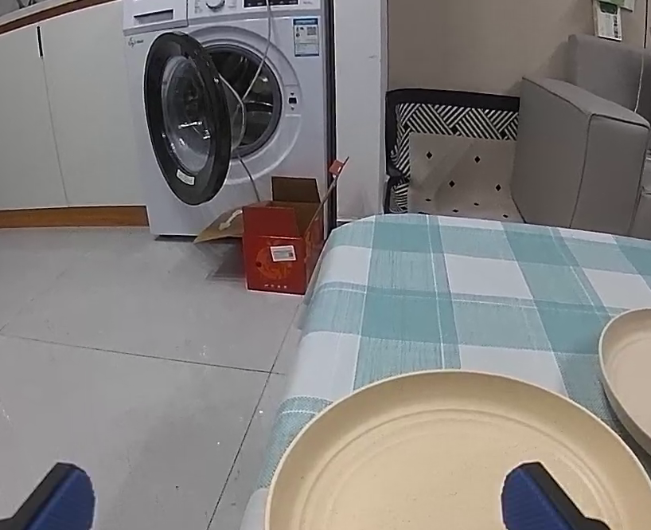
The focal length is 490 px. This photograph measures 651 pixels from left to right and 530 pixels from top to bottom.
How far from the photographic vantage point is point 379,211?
1.511 metres

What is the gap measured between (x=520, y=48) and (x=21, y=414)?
1971 mm

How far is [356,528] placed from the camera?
8.28 inches

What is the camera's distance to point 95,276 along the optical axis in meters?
1.406

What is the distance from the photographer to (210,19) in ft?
4.050

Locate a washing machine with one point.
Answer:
(239,106)

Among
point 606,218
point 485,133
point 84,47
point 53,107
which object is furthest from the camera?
point 485,133

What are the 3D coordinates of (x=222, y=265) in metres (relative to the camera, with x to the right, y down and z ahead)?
(-0.305, 0.000, 1.433)

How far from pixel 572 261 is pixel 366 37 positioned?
3.317 ft

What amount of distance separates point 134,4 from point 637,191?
148.6 cm

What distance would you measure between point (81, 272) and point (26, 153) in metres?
0.654

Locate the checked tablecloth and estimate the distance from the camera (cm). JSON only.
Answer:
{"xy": [502, 273], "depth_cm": 45.3}

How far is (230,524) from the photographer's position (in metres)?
0.692

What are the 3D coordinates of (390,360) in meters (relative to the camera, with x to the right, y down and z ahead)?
(0.046, 0.066, 0.336)

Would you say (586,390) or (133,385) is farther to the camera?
(133,385)

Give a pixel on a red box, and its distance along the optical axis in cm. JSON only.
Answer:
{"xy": [287, 257], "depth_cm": 124.4}

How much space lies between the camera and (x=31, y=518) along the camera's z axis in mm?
72

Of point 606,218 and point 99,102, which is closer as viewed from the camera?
point 606,218

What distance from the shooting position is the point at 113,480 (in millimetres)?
750

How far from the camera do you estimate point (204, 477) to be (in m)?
0.775
